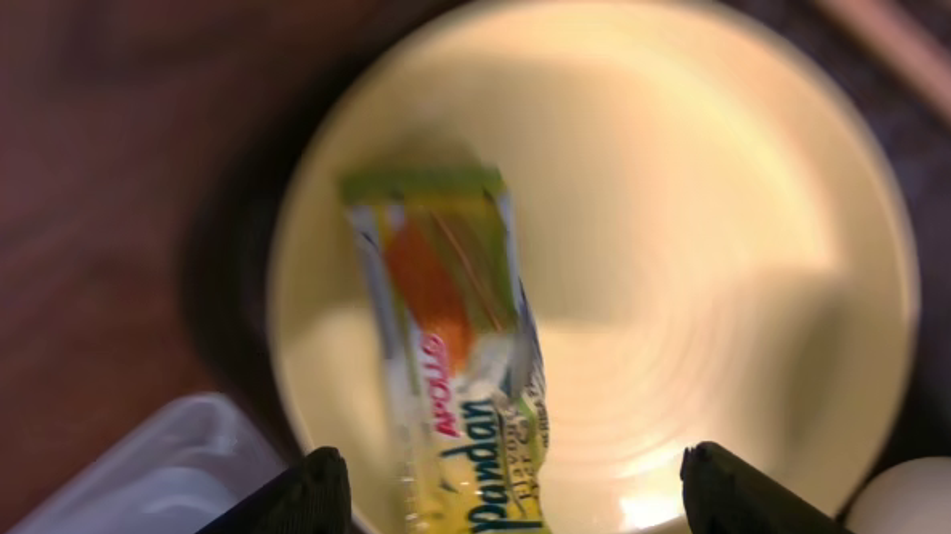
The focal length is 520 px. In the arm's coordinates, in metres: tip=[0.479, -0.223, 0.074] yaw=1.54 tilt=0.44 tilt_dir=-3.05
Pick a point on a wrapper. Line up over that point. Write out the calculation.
Wrapper: at (451, 385)
Going straight down, the gripper lands at: (519, 391)
Offset right in the picture ≈ -0.021 m
Offset up in the picture ≈ 0.002 m
Picture right, in the arm's axes = (cos(yaw), sin(yaw)) = (cos(1.54), sin(1.54)) = (0.031, 1.000)
Picture up, in the arm's axes = (-sin(yaw), cos(yaw)) = (-1.000, 0.031)
Move = offset right × picture right + offset up × picture up = -0.021 × (0.031, 1.000) + 0.002 × (-1.000, 0.031) = (-0.003, -0.021) m
New position = tip + move = (0.479, -0.223) + (-0.003, -0.021) = (0.476, -0.244) m
Length of the move = √((-0.003)² + (-0.021)²) = 0.021 m
Lined up before moving (within 0.02 m)? 0.021 ≥ 0.02, so no
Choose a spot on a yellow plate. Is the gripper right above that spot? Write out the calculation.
Yellow plate: at (717, 289)
Going straight down, the gripper lands at: (519, 391)
Offset right in the picture ≈ 0.063 m
Offset up in the picture ≈ 0.033 m
Picture right, in the arm's axes = (cos(yaw), sin(yaw)) = (cos(1.54), sin(1.54)) = (0.031, 1.000)
Picture up, in the arm's axes = (-sin(yaw), cos(yaw)) = (-1.000, 0.031)
Move = offset right × picture right + offset up × picture up = 0.063 × (0.031, 1.000) + 0.033 × (-1.000, 0.031) = (-0.031, 0.064) m
New position = tip + move = (0.479, -0.223) + (-0.031, 0.064) = (0.448, -0.159) m
Length of the move = √((-0.031)² + 0.064²) = 0.071 m
Lined up (within 0.02 m)? 0.071 ≥ 0.02, so no
